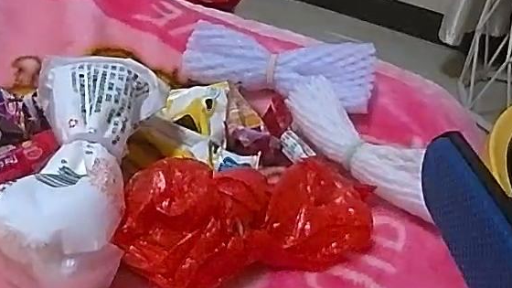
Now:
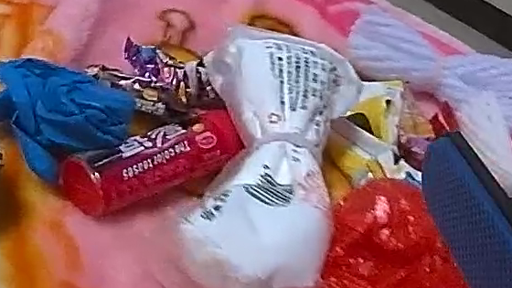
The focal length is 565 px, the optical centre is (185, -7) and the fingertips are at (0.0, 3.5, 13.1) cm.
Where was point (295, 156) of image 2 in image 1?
[89, 150]
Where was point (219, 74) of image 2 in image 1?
[45, 99]
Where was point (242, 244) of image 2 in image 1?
[27, 217]
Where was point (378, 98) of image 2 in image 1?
[199, 99]
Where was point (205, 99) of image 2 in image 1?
[42, 123]
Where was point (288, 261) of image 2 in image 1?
[69, 228]
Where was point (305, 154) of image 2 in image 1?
[99, 147]
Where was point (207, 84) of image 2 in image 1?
[40, 110]
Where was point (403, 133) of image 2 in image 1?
[231, 126]
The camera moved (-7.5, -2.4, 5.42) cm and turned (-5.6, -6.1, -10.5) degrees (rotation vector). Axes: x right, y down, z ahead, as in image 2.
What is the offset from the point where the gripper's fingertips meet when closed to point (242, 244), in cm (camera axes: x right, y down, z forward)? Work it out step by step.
In image 1: (27, 217)
Lens distortion: too large to triangulate
Estimated depth ~ 17.8 cm
Right of the camera ~ 2.0 cm
Down from the camera ~ 8.5 cm
Offset = (right, down, depth) - fingertips = (2.0, 8.5, 17.8) - (0.0, 3.5, 13.1) = (2.0, 5.0, 4.7) cm
Between the fingers? no
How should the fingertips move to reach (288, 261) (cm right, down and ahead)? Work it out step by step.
In image 1: (69, 228)
Lens distortion: too large to triangulate
Estimated depth ~ 17.9 cm
Right of the camera ~ 3.6 cm
Down from the camera ~ 9.3 cm
Offset = (right, down, depth) - fingertips = (3.6, 9.3, 17.9) - (0.0, 3.5, 13.1) = (3.6, 5.8, 4.8) cm
Between the fingers? no
